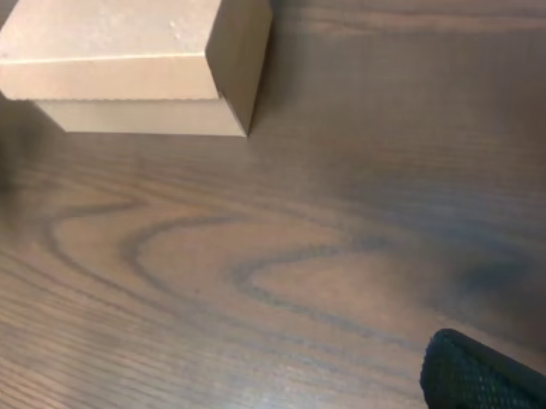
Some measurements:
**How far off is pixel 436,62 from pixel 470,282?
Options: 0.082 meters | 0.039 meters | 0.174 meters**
0.174 meters

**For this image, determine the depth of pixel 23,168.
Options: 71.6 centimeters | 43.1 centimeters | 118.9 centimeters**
43.1 centimeters

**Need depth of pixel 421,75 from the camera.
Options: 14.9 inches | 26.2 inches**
14.9 inches

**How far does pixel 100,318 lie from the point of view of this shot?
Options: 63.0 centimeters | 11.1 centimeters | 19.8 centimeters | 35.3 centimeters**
35.3 centimeters

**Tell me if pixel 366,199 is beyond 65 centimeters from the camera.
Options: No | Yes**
No

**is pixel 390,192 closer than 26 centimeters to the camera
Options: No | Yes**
No

